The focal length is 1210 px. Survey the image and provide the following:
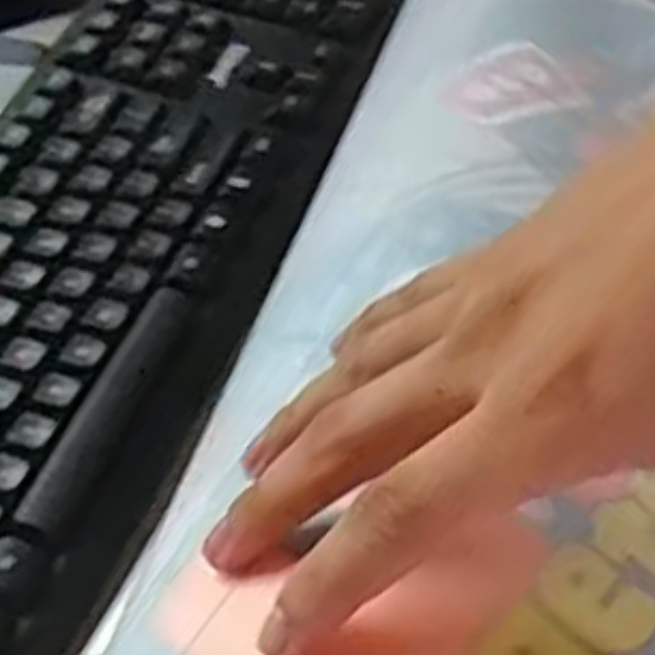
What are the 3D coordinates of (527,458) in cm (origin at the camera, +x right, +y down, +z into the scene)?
(4.0, 2.7, 24.8)

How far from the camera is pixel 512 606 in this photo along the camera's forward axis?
28.1 cm

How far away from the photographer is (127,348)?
430 millimetres

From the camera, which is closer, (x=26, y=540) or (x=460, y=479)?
(x=460, y=479)

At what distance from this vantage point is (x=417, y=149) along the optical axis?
0.438m

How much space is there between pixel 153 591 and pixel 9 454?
0.343ft

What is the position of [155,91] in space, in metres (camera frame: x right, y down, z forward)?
(-0.074, -0.100, 0.522)

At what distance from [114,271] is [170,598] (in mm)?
176

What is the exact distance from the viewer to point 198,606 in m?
0.297

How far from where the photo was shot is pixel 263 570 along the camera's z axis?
0.300 m

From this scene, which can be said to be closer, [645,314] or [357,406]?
[645,314]

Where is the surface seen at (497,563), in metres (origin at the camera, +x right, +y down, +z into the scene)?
(0.040, 0.056, 0.287)

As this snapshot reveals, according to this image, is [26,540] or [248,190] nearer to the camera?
[26,540]

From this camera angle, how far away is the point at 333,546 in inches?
10.22

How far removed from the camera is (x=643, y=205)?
253 millimetres

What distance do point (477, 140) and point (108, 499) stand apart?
17.7cm

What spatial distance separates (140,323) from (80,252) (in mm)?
42

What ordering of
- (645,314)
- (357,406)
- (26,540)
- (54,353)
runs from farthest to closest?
(54,353) → (26,540) → (357,406) → (645,314)

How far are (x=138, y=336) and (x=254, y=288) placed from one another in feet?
0.157

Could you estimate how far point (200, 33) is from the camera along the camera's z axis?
0.545 m

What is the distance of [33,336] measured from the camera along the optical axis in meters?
0.429

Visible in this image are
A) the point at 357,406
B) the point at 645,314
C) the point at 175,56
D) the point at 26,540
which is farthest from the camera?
the point at 175,56
